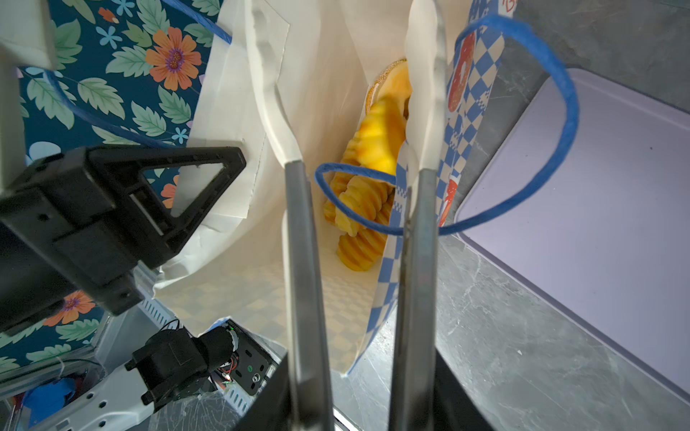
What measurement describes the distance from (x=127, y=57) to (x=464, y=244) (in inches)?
24.56

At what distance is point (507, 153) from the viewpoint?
1.156 feet

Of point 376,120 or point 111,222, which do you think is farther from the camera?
point 376,120

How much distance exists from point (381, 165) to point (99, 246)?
8.25 inches

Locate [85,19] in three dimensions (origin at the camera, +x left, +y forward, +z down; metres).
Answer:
(0.406, 0.356, -0.260)

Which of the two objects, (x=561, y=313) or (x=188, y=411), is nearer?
(x=561, y=313)

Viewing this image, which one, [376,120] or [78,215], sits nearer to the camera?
[78,215]

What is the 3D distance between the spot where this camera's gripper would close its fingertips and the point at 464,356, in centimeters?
33.4

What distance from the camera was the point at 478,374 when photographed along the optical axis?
0.345m

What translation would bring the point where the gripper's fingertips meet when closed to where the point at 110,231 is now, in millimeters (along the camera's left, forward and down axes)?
(113, 15, -41)

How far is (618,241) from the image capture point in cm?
31.0

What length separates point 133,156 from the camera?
12.5cm

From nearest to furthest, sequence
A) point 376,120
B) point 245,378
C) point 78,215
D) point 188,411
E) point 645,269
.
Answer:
point 78,215, point 376,120, point 645,269, point 245,378, point 188,411

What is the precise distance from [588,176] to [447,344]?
291 millimetres

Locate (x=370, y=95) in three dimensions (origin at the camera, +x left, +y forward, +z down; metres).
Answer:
(-0.011, 0.295, -0.129)

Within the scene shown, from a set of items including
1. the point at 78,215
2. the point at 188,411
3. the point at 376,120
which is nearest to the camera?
the point at 78,215

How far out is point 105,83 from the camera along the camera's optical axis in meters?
0.400

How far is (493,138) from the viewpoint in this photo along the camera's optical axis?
362 millimetres

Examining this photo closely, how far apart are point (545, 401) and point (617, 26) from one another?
49.1cm

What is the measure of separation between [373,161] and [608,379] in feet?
1.286

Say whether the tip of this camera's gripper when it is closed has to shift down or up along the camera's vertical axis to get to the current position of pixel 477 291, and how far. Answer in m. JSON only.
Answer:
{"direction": "down", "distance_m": 0.063}

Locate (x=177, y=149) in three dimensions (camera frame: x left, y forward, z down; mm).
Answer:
(115, 151, -34)

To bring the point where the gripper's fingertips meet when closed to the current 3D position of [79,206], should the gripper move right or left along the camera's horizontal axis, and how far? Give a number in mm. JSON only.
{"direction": "left", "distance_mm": 122}

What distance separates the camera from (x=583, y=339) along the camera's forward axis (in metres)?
0.314

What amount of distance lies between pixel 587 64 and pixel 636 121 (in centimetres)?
9.6

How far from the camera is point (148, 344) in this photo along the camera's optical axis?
0.339 metres

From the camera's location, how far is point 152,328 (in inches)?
20.39
